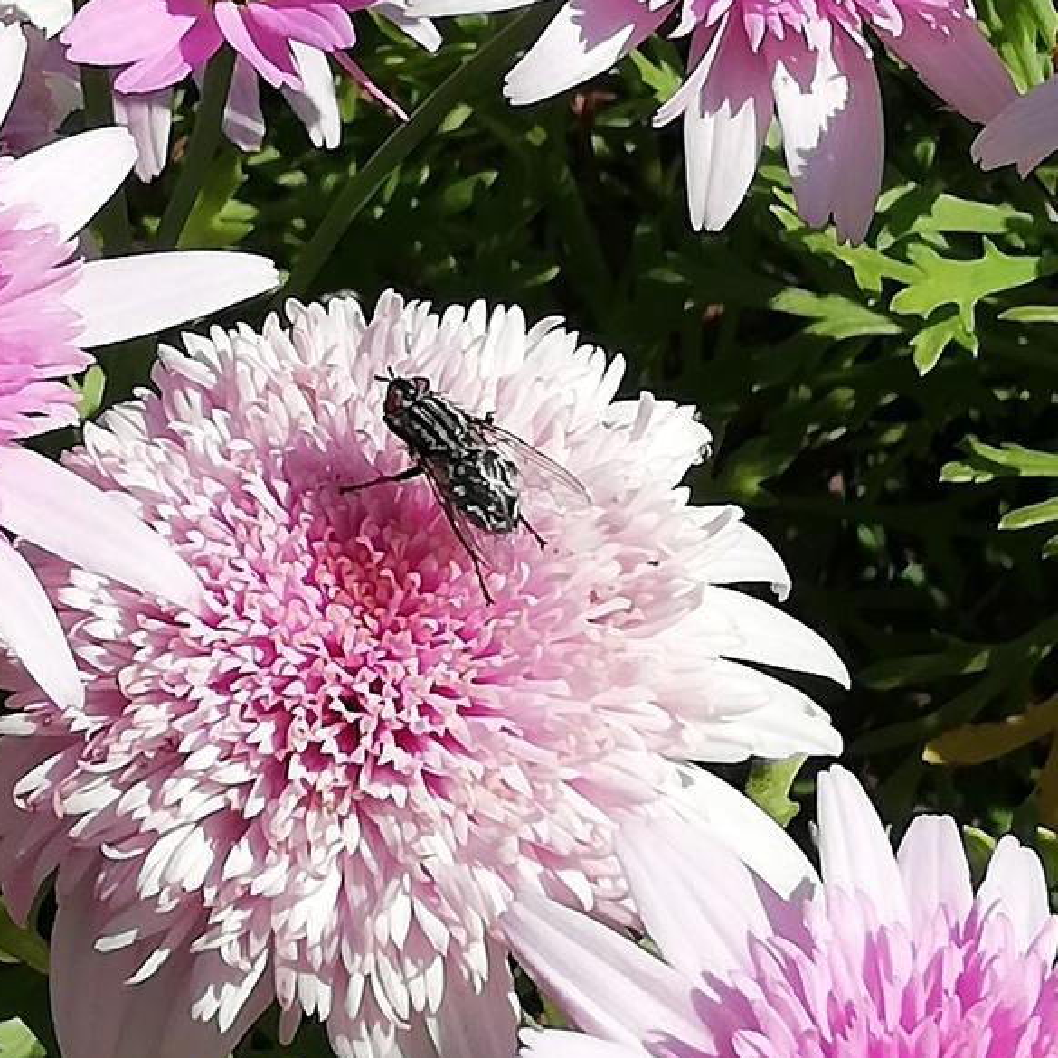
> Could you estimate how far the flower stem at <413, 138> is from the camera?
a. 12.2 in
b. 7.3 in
b
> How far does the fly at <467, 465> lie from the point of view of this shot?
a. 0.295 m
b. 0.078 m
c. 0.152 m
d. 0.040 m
c
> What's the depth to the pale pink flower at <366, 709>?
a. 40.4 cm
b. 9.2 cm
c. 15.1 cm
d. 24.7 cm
c
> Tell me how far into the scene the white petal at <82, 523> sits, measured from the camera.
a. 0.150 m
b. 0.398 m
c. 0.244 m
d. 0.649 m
a
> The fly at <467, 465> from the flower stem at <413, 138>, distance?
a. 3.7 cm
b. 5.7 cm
a
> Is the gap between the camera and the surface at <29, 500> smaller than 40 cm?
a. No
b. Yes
b
